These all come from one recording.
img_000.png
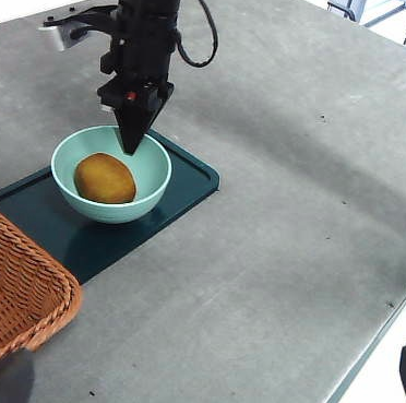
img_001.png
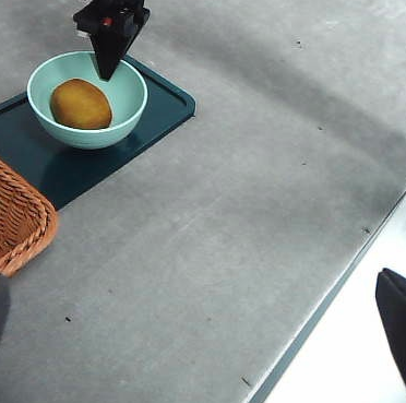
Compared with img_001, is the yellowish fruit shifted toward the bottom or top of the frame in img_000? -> Bottom.
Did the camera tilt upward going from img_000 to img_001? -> No.
